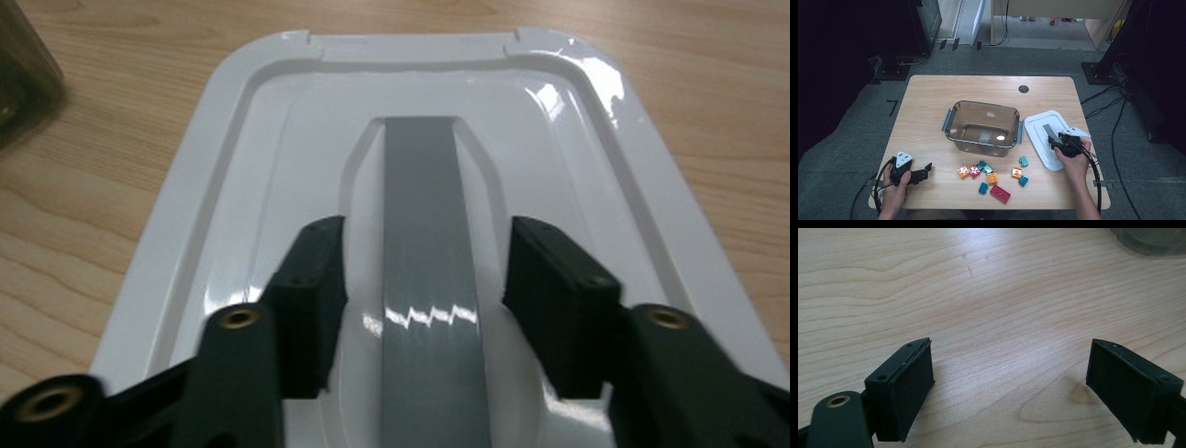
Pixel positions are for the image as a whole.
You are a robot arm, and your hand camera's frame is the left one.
Question: distance camera the point at (643, 275)
No need to be exact.
Answer: Estimated at 0.12 meters.

Question: Estimate the true distance between the white lid @ (232, 160) and the wooden table @ (85, 194). No need to be exact.
Answer: I get 0.06 meters.

Question: How much distance lies between the point at (643, 275) and the point at (767, 117), point to point? No need to be exact.
Answer: I get 0.10 meters.

Question: What's the distance to the point at (361, 162) from the camera position? No need to be exact.
Answer: Maybe 0.14 meters.

Question: Depth to the white lid @ (232, 160), please. No need to be exact.
Answer: Somewhere near 0.15 meters.

Question: I want to know how far the wooden table @ (85, 194) is from the camera. No need to be exact.
Answer: Roughly 0.15 meters from the viewpoint.

